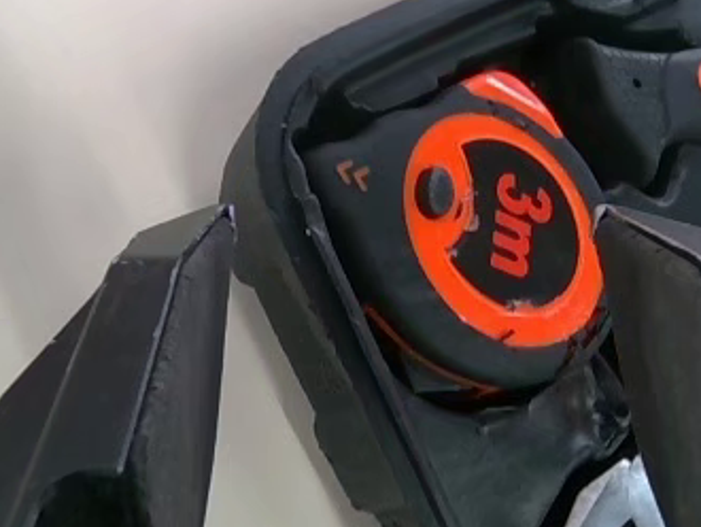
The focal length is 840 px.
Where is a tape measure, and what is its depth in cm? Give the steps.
Pixel: (457, 205)
Edges: (417, 108), (541, 383)
Apparent size = sqrt((541 - 417)^2 + (383 - 108)^2) = 302 px
True size: about 5.4 cm
Distance from the camera = focal length * true size / apparent size = 840 * 5.4 / 302 = 15.0 cm
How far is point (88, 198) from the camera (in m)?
0.149
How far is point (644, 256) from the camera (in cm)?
9.0
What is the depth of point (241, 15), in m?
0.177
